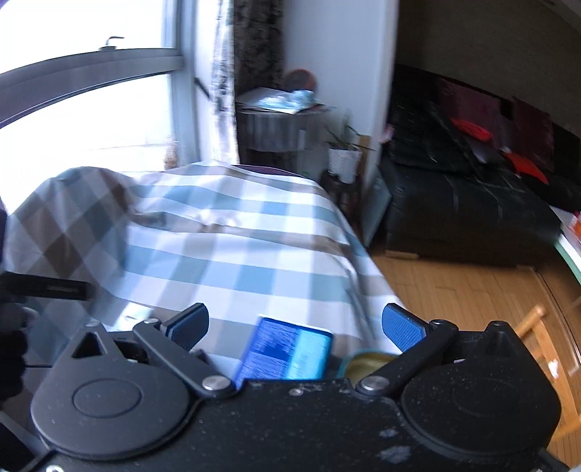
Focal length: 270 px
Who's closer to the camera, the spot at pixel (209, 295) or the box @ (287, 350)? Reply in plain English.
The box @ (287, 350) sits closer.
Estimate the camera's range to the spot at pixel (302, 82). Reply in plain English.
Maybe 103.0cm.
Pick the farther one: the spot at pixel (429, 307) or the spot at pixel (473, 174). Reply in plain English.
I think the spot at pixel (473, 174).
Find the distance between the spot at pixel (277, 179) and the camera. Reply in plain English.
About 76.9cm.
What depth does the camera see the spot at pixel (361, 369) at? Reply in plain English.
About 33.7cm from the camera.
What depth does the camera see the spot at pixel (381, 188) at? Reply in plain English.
107.4cm.
